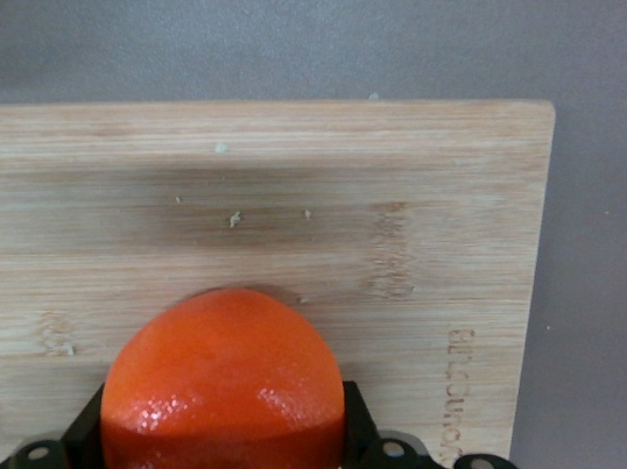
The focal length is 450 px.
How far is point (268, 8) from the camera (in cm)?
15.6
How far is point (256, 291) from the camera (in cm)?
15.5
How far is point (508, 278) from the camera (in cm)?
16.6
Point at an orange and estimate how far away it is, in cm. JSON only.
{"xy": [224, 398], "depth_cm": 11.4}
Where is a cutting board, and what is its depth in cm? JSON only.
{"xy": [48, 226], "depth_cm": 15.6}
